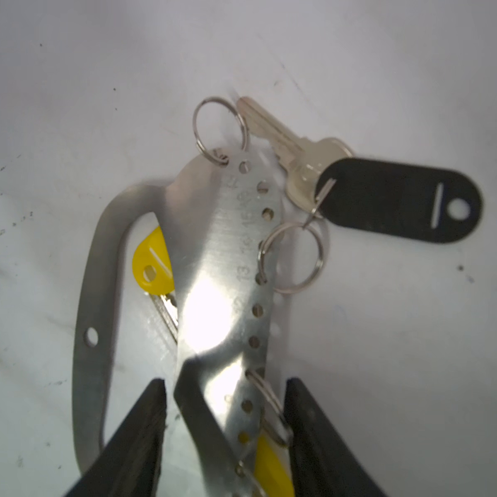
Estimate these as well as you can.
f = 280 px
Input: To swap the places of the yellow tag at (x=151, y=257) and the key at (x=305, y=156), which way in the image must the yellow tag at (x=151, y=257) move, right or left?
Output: right
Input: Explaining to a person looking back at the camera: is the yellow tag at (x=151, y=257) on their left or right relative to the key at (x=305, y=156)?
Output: right
